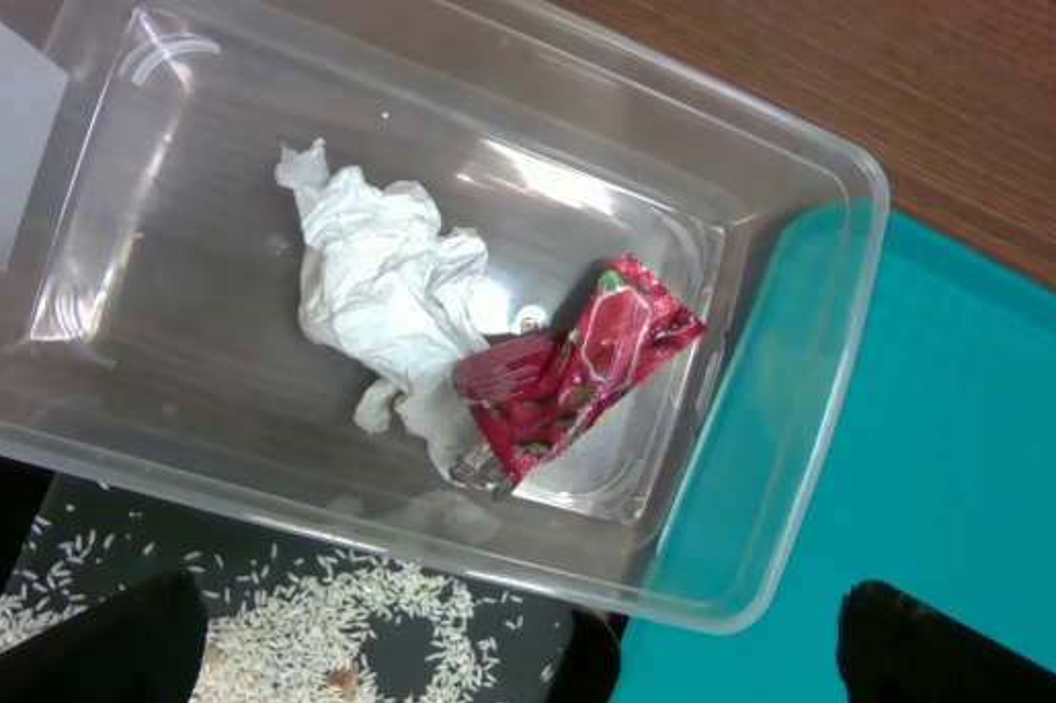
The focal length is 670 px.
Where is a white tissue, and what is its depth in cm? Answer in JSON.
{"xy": [388, 275], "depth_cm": 26.1}
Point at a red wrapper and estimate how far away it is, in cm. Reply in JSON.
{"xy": [544, 382], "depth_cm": 28.8}
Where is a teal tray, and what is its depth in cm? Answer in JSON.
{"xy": [995, 501], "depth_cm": 38.5}
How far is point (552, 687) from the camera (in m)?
0.334
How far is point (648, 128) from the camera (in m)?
0.280
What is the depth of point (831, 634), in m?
0.366
